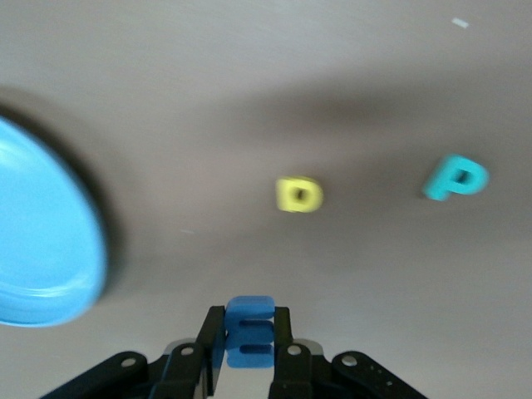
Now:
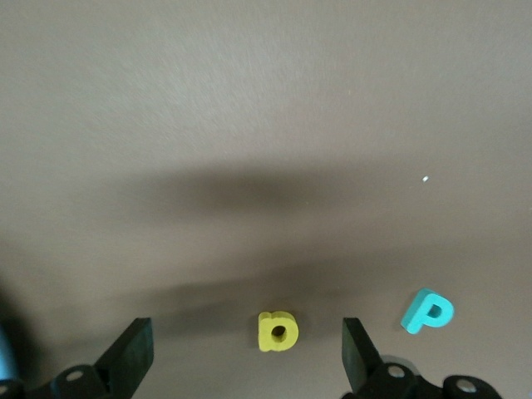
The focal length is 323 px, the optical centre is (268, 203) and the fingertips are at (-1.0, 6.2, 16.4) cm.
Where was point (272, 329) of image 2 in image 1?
[294, 191]
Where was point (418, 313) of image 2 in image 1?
[443, 180]
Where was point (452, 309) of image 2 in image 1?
[487, 175]
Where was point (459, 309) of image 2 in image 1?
[495, 176]
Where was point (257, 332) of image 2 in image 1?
[277, 192]
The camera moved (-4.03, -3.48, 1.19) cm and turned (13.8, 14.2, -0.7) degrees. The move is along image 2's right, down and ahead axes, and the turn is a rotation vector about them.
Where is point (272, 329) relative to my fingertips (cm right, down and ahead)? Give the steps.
Same point in image 1: (294, 191)
Lens distortion: small
With the camera's turn undone = (294, 191) rotated by (-13.8, -14.2, 0.7) degrees = (212, 270)
Shift in x = 212 - 272 = -60 px
Pixels from centre = 212 - 268 = -56 px
Depth = (focal length * move right - pixels from centre * move ahead) / shift = (323 * (-4.03) - (-56) * 1.19) / (-60) = (-1301.69 - (-66.64)) / (-60) = -1235.05 / (-60) = 20.6 cm
Right of the camera = (x - centre x) * depth / focal length = (272 - 268) * 20.6 / 323 = 0.3 cm
Down from the camera = (y - centre y) * depth / focal length = (329 - 203) * 20.6 / 323 = 8.0 cm
Offset = (right, down, depth) - fingertips = (0.3, 8.0, 20.6) - (-1.0, 6.2, 16.4) = (1.3, 1.8, 4.2) cm
Is that point where the fingertips would close? no
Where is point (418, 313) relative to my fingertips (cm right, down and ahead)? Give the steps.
Same point in image 1: (443, 180)
Lens distortion: small
With the camera's turn undone = (443, 180) rotated by (-13.8, -14.2, 0.7) degrees = (351, 259)
Shift in x = 351 - 418 = -67 px
Pixels from centre = 351 - 268 = 83 px
Depth = (focal length * move right - pixels from centre * move ahead) / shift = (323 * (-4.03) - 83 * 1.19) / (-67) = (-1301.69 - 98.77) / (-67) = -1400.46 / (-67) = 20.9 cm
Right of the camera = (x - centre x) * depth / focal length = (418 - 268) * 20.9 / 323 = 9.7 cm
Down from the camera = (y - centre y) * depth / focal length = (313 - 203) * 20.9 / 323 = 7.1 cm
Offset = (right, down, depth) - fingertips = (9.7, 7.1, 20.9) - (-1.0, 6.2, 16.4) = (10.7, 0.9, 4.5) cm
Is that point where the fingertips would close? no
